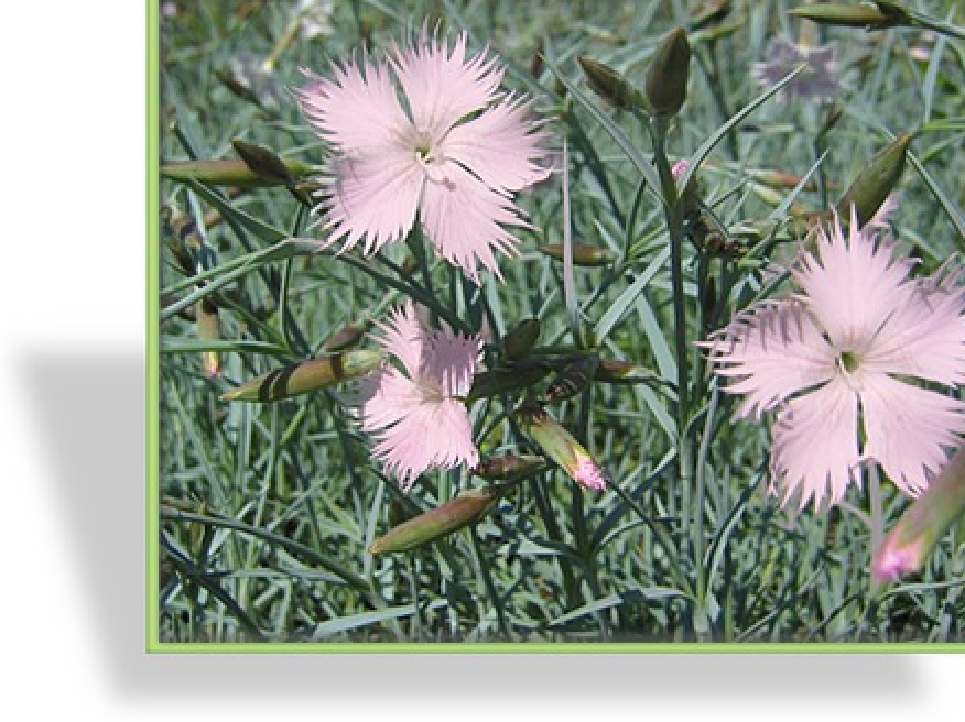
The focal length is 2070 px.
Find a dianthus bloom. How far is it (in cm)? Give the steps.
Position in the image: (855, 368)
Edges: (776, 487), (941, 269)
Apparent span = sqrt((941 - 776)**2 + (487 - 269)**2) = 273 px
Actual span ~ 3.6 cm
Distance from the camera = focal length * actual span / apparent span = 2070 * 3.6 / 273 = 27.3 cm
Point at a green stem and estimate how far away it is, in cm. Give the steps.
Position in the image: (677, 320)
Edges: (659, 117), (686, 549)
Apparent span = sqrt((686 - 659)**2 + (549 - 117)**2) = 433 px
Actual span ~ 5.8 cm
Distance from the camera = focal length * actual span / apparent span = 2070 * 5.8 / 433 = 27.7 cm
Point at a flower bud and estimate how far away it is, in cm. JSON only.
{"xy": [955, 489], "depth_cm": 25.0}
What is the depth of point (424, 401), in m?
0.289
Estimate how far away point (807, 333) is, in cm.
27.2
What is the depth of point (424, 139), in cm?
28.6
